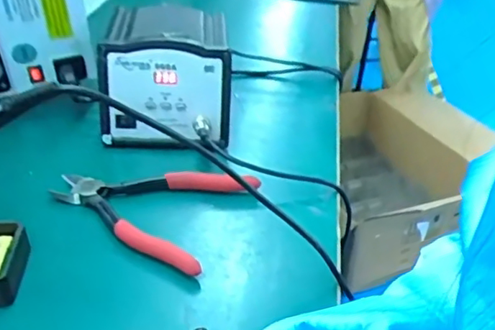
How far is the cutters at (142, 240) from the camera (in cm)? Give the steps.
Edges: (49, 191), (202, 272)
Physical size ≈ 15.4 cm
Apparent size = √((202 - 49)² + (272 - 191)²) = 173 px
Focal length ≈ 580 px
Depth = focal length × physical size / apparent size = 580 × 15.4 / 173 = 51.6 cm
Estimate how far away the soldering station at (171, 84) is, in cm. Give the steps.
Edges: (163, 4), (163, 147)
Physical size ≈ 16.0 cm
Apparent size = 147 - 4 = 143 px
Depth = focal length × physical size / apparent size = 580 × 16.0 / 143 = 64.9 cm
